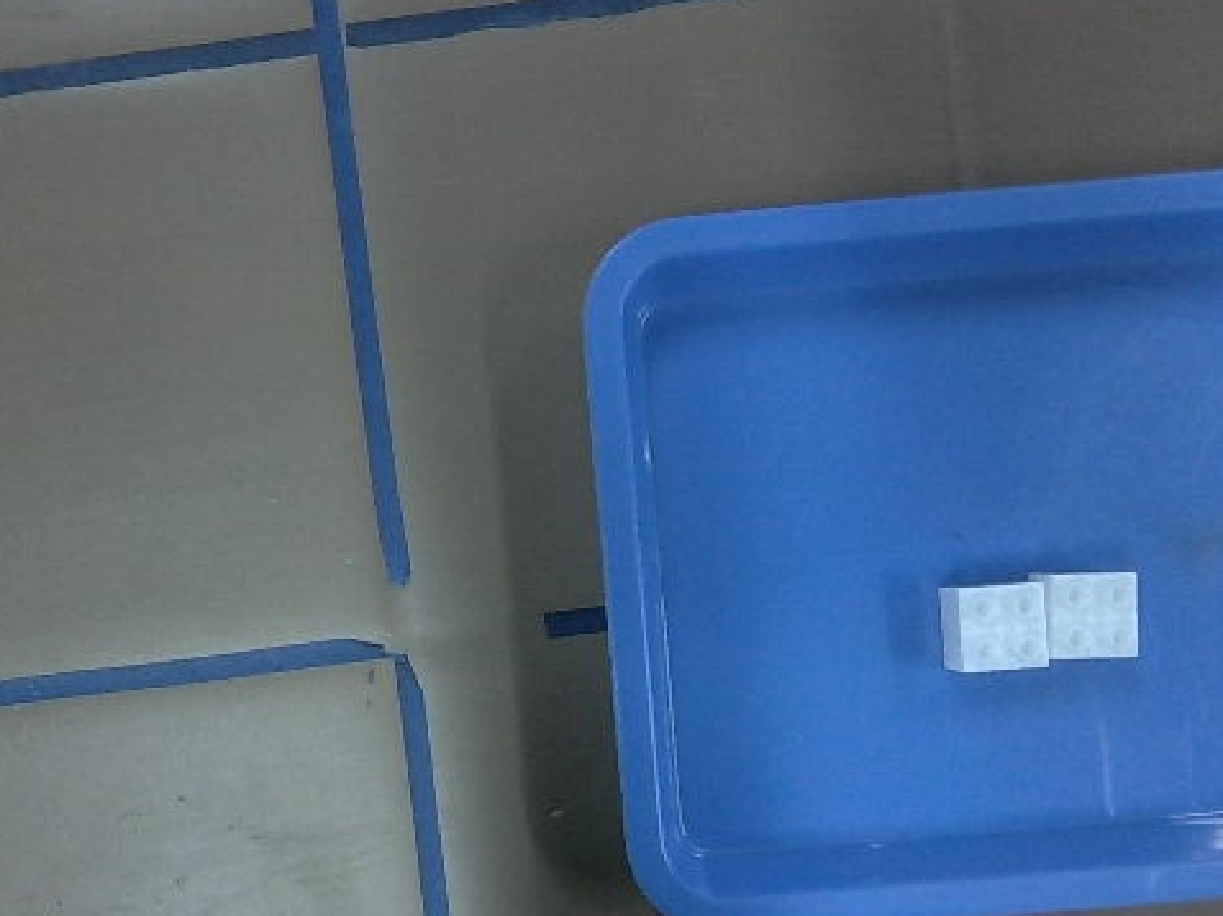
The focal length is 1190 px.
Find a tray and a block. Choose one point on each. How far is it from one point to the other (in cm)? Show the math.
Tray: pixel (860, 406), depth ≈ 46.3 cm
Block: pixel (993, 619), depth ≈ 44.4 cm
Offset across the image ≈ 9.3 cm
Depth offset = 46.3 − 44.4 = 1.9 cm
Straight-line distance = √(offset across the image² + depth offset²) = √(9.3² + 1.9²) = 9.5 cm
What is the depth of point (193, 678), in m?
0.473
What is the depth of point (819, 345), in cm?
46.3
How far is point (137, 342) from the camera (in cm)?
47.0
